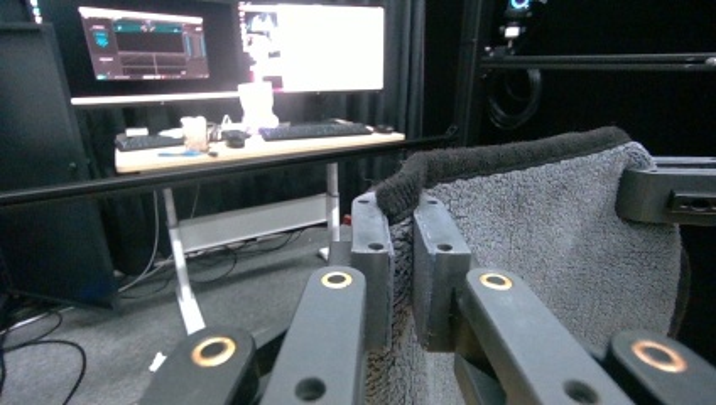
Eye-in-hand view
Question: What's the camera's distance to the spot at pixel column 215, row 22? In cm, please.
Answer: Roughly 139.6 centimetres.

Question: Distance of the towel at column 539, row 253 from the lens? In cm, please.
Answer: Roughly 15.1 centimetres.

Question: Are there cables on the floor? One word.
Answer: Yes

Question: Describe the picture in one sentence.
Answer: A dark gripper pinches the edge of a fuzzy gray cloth with a dark border, while a desk with two lit monitors and a keyboard stands in the background.

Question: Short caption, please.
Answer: Robot gripper holding a gray cloth

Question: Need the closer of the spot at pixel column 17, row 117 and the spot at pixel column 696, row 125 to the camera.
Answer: The spot at pixel column 696, row 125.

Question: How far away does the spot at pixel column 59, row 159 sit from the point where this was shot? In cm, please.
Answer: Roughly 119.2 centimetres.

